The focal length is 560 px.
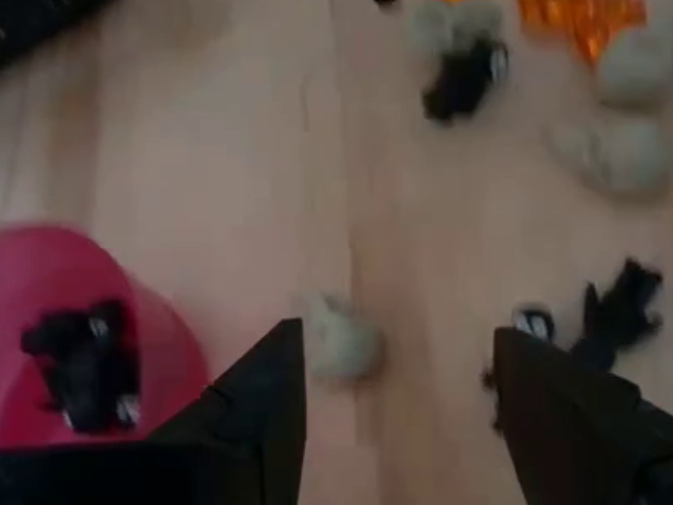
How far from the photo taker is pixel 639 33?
0.510 ft

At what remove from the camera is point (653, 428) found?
62 mm

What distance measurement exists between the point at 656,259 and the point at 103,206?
0.208m

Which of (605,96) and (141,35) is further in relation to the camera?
(141,35)

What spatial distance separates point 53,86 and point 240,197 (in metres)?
0.136

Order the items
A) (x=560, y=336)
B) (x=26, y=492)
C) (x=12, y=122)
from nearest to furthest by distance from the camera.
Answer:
(x=26, y=492) < (x=560, y=336) < (x=12, y=122)

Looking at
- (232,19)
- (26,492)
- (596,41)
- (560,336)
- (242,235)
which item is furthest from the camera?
(232,19)

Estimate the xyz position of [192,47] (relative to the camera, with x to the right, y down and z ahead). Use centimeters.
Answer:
(-6.4, -9.2, 25.4)

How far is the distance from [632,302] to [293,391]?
10.0 cm

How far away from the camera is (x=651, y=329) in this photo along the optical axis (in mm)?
135

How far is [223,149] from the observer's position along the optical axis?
0.737ft

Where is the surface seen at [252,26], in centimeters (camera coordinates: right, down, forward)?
(-3.6, -9.8, 24.4)

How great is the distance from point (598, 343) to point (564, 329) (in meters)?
0.014

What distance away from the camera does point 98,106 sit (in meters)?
0.263

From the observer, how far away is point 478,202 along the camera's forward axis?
6.90 inches

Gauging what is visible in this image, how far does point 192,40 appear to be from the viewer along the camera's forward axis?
25.6cm

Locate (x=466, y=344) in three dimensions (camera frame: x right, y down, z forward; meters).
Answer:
(0.038, 0.027, 0.161)

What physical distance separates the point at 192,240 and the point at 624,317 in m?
0.151

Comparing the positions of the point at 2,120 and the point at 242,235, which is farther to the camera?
the point at 2,120

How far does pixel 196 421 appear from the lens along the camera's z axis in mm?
68

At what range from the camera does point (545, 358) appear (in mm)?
84

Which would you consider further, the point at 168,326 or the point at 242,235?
the point at 242,235

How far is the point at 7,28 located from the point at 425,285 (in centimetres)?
23.9
